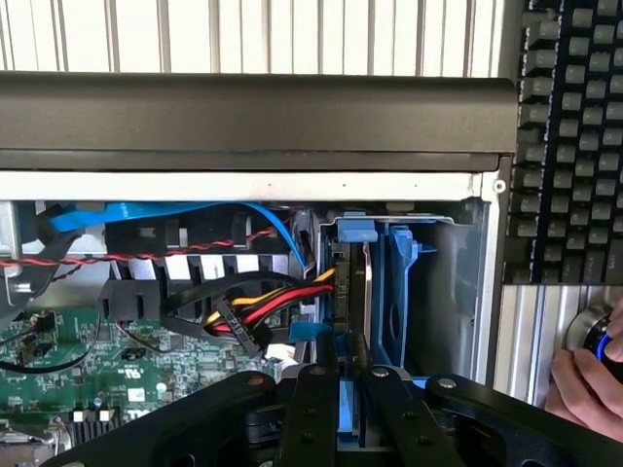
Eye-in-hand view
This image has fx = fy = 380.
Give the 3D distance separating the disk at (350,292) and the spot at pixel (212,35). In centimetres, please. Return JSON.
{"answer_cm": 24.6}
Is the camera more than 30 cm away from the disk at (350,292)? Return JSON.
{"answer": false}
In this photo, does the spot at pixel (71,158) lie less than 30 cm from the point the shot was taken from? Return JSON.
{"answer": true}
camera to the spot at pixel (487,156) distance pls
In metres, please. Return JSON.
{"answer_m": 0.149}
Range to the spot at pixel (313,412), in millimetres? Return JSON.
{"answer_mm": 83}
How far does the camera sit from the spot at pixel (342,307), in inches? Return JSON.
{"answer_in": 6.8}
